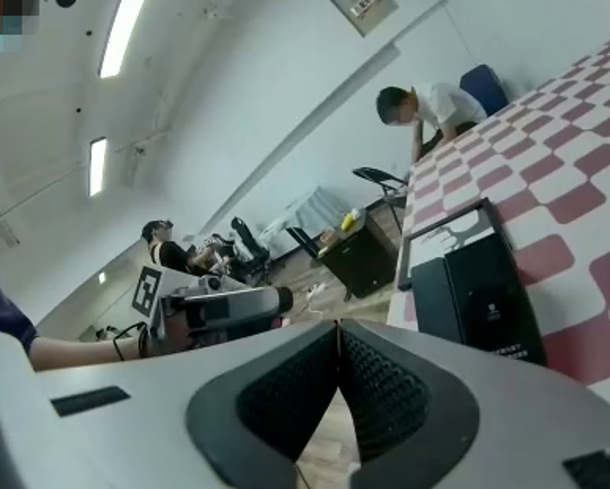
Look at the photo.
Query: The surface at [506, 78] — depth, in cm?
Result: 127.0 centimetres
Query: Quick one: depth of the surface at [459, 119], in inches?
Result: 46.0 inches
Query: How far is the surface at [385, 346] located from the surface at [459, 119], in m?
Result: 1.642 metres
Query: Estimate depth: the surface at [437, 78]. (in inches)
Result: 65.6 inches
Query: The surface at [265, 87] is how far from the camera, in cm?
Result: 242.7 centimetres
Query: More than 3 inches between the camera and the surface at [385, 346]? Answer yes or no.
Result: Yes
